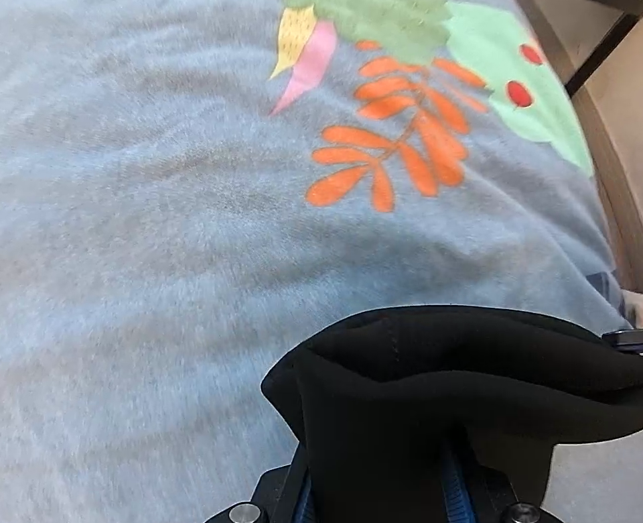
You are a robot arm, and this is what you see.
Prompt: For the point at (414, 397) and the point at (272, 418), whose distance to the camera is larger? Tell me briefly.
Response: The more distant is the point at (272, 418).

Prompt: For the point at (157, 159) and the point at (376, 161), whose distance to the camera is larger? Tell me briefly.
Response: The more distant is the point at (376, 161).

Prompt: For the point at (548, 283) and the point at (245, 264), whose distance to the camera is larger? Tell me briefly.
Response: The more distant is the point at (548, 283).

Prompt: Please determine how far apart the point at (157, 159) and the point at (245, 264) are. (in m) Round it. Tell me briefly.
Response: Best guess: 0.06 meters.

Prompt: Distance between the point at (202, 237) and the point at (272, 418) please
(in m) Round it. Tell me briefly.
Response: About 0.07 meters, straight-line.

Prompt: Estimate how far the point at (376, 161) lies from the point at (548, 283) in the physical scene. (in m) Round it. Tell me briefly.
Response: It comes to 0.10 meters.

